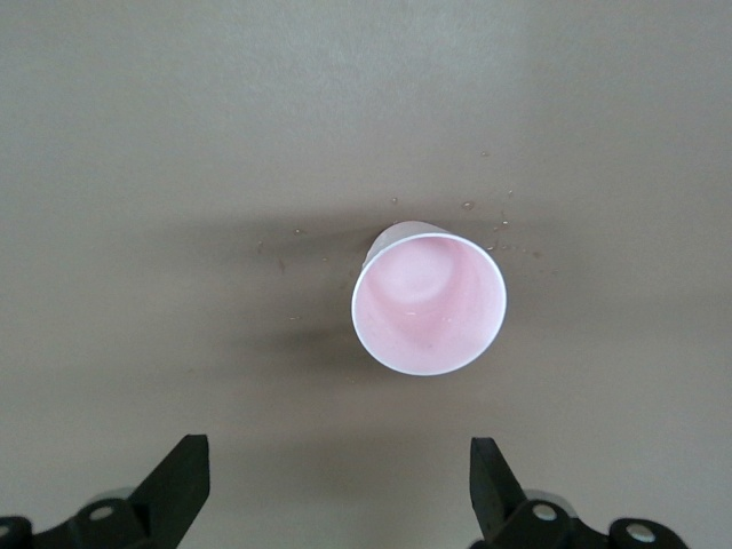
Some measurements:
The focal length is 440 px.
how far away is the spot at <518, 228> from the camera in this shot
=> 292 millimeters
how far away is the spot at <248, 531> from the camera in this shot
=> 367 millimeters
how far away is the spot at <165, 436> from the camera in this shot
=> 333 millimeters
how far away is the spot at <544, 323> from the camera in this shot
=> 315 millimeters
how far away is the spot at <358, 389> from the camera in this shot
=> 327 millimeters
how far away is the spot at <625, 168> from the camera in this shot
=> 281 millimeters
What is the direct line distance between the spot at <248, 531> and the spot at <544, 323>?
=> 293 millimeters
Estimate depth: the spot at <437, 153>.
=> 274 millimeters
